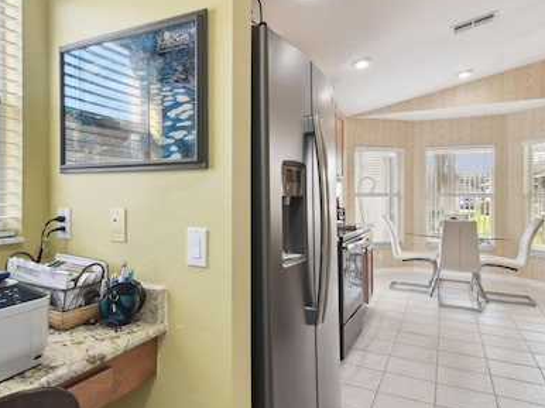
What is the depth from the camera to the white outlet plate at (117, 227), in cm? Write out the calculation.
Edges: (118, 208), (118, 242)
Physical size across the view: about 13.1 cm
Size in pixels = 242 - 208 = 34 px
Focal length: about 370 px
Distance from the camera = focal length * physical size / size in pixels = 370 * 13.1 / 34 = 142.6 cm
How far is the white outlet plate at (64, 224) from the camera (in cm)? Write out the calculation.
Edges: (63, 207), (63, 239)
Physical size across the view: about 13.3 cm
Size in pixels = 239 - 207 = 32 px
Distance from the camera = focal length * physical size / size in pixels = 370 * 13.3 / 32 = 153.8 cm
